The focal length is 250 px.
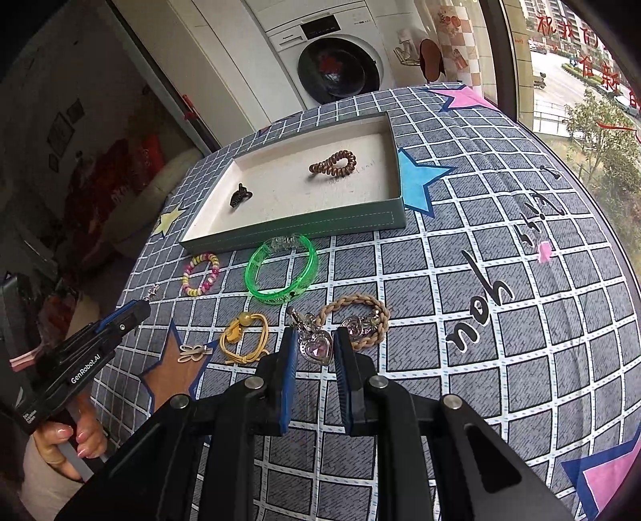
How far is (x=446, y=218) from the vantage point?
20.0 centimetres

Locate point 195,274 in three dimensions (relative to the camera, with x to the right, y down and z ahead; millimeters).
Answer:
(-161, 1, 309)

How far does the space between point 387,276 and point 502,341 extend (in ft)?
0.350

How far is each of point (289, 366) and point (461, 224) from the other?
0.194 metres

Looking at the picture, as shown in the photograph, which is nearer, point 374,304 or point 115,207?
point 374,304

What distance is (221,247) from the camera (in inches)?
11.69

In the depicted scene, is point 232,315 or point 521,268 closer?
point 521,268

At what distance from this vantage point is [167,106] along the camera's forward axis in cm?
98.8

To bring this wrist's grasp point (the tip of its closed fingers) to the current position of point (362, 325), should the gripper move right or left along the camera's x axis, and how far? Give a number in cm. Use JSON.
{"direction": "right", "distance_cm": 3.4}

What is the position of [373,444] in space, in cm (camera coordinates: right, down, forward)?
(4.0, 11.2, 13.1)

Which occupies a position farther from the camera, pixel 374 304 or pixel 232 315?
pixel 232 315

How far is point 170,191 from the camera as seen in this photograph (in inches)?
42.95

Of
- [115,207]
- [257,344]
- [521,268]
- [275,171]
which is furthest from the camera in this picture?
[115,207]

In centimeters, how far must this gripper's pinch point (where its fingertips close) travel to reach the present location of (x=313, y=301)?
8.2

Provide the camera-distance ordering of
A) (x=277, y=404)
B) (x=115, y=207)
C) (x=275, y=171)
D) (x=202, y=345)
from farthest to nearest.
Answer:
(x=115, y=207)
(x=275, y=171)
(x=202, y=345)
(x=277, y=404)

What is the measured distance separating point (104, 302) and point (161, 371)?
7.462 feet

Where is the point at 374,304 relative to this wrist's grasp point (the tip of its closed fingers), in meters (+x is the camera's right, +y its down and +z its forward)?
(0.045, -0.013, 0.053)

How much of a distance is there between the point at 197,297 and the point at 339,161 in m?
0.255

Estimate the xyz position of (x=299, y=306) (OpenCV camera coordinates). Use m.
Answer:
(-0.013, 0.028, 0.214)

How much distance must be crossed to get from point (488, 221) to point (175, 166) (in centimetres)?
143.2

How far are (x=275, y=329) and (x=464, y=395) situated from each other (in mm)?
160

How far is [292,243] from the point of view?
25.1 centimetres

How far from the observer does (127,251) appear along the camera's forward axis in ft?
4.720

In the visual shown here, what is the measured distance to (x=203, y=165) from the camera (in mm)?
587

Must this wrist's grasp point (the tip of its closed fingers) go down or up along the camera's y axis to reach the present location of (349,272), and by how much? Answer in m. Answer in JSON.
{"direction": "up", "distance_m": 0.037}

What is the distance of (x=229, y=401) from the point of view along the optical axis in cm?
6.2

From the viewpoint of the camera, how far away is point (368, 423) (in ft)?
0.197
